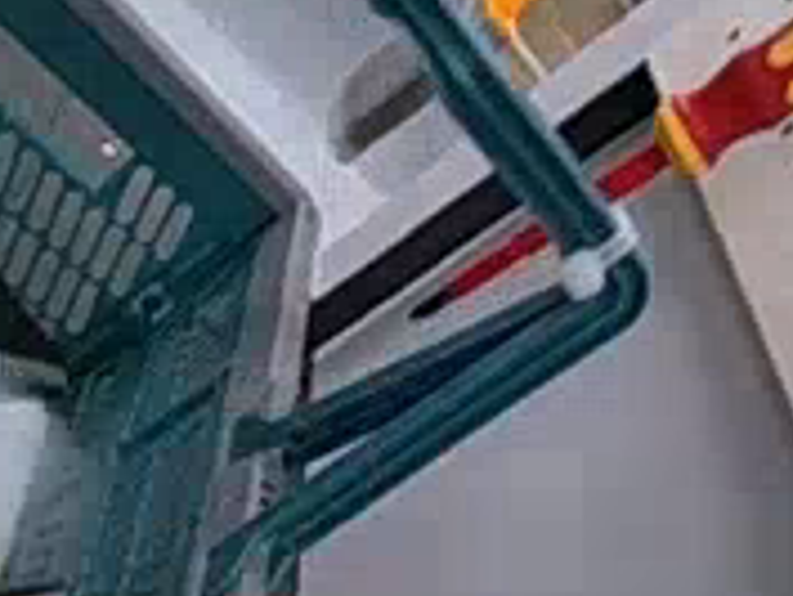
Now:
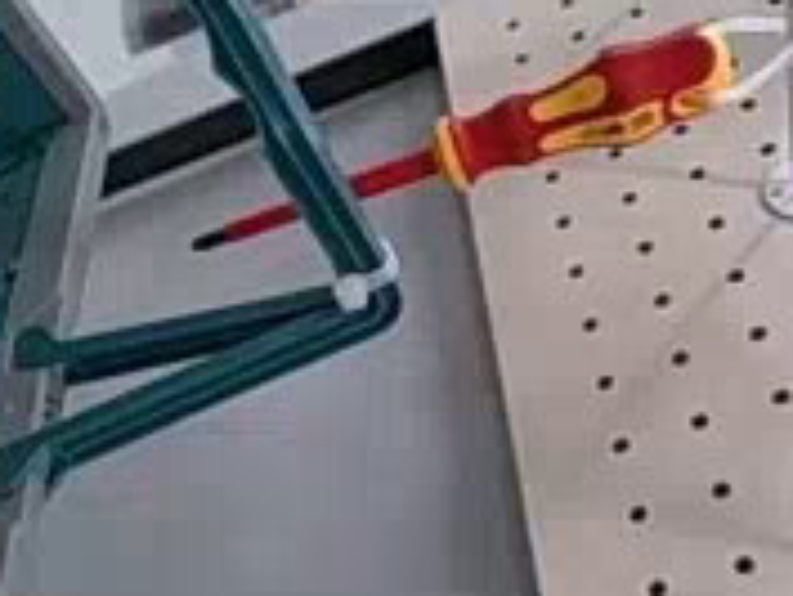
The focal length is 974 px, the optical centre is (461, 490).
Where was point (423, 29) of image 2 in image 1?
[640, 72]
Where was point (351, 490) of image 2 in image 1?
[632, 566]
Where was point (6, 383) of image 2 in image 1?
[223, 478]
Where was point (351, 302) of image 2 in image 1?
[585, 287]
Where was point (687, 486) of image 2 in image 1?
out of view
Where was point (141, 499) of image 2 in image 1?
out of view
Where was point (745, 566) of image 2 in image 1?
out of view
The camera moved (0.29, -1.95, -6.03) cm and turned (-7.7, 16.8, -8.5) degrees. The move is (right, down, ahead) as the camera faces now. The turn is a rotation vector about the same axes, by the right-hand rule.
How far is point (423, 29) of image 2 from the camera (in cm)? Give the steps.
Same point in image 1: (640, 72)
Lens distortion: small
Without the rotation = (640, 72) rotated by (7.7, -16.8, 8.5) degrees = (428, -71)
Parallax in y = -71 − 29 = -100 px
Pixels from centre = -71 − 490 = -561 px
Depth = (focal length × move down − pixels from centre × move ahead) / parallax = (974 × (-1.95) − (-561) × (-6.03)) / (-100) = (-1899.3 − 3382.83) / (-100) = -5282.13 / (-100) = 52.8 cm
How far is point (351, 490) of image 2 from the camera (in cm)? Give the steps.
Same point in image 1: (632, 566)
Lens distortion: small
Without the rotation = (632, 566) rotated by (7.7, -16.8, 8.5) degrees = (341, 437)
Parallax in y = 437 − 490 = -53 px
Pixels from centre = 437 − 490 = -53 px
Depth = (focal length × move down − pixels from centre × move ahead) / parallax = (974 × (-1.95) − (-53) × (-6.03)) / (-53) = (-1899.3 − 319.59) / (-53) = -2218.89 / (-53) = 41.9 cm
